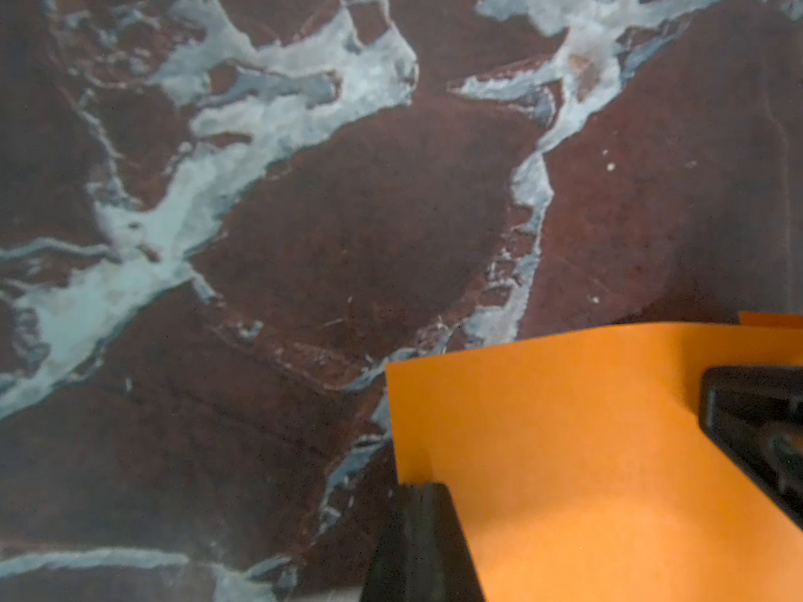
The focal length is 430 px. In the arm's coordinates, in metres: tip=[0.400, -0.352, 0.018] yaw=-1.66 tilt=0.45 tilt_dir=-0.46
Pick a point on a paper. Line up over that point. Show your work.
Paper: pixel (627, 540)
Spot straight below the gripper: (416, 491)
Offset right in the picture ≈ 0.050 m
Offset up in the picture ≈ -0.014 m
Picture right, in the arm's axes = (cos(yaw), sin(yaw)) = (cos(-1.66), sin(-1.66)) = (-0.089, -0.996)
Picture up, in the arm's axes = (-sin(yaw), cos(yaw)) = (0.996, -0.089)
Move = offset right * picture right + offset up * picture up = 0.050 * (-0.089, -0.996) + (-0.014) * (0.996, -0.089) = (-0.018, -0.049) m
Target = tip + move = (0.400, -0.352) + (-0.018, -0.049) = (0.382, -0.401) m
Length of the move = sqrt((-0.018)^2 + (-0.049)^2) = 0.052 m
Lined up before moving (within 0.02 m)? 0.052 >= 0.02, so no
